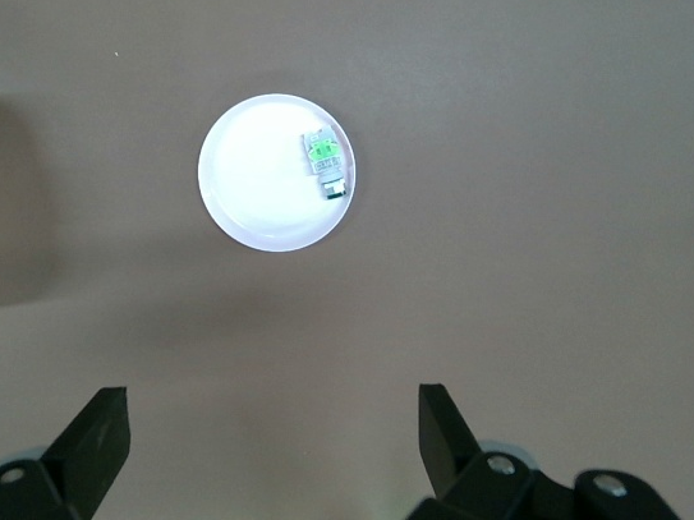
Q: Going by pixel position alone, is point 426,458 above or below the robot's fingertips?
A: In the photo, point 426,458 is below the robot's fingertips.
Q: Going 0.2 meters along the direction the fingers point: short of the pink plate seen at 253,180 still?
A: yes
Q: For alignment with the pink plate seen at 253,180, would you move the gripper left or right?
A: Going by the photo, left.
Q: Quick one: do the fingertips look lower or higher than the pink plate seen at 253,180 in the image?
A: The fingertips are lower in the image.
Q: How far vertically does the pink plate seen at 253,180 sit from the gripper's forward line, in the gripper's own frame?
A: Around 0.051 meters up, I think.
